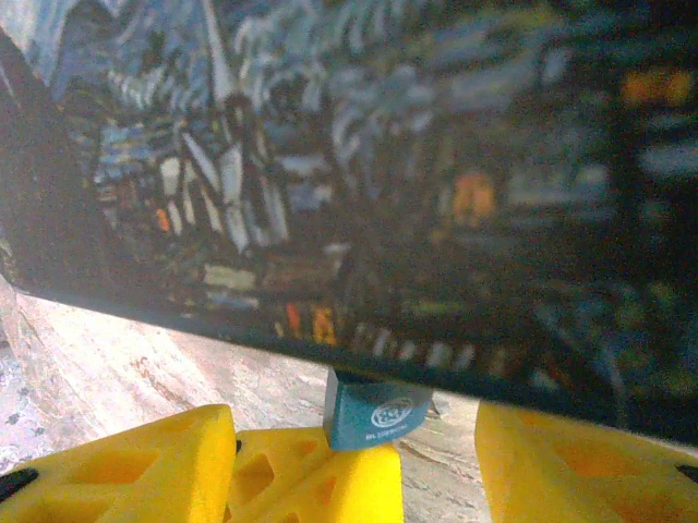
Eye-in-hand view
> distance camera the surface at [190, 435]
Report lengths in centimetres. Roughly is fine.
I'd say 8 centimetres.
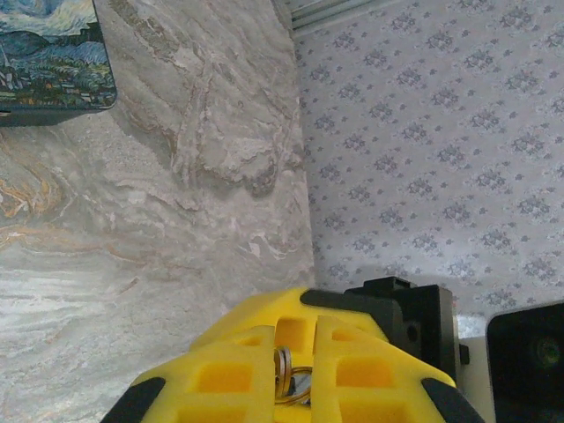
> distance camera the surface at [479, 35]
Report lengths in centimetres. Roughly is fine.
I'd say 64 centimetres.
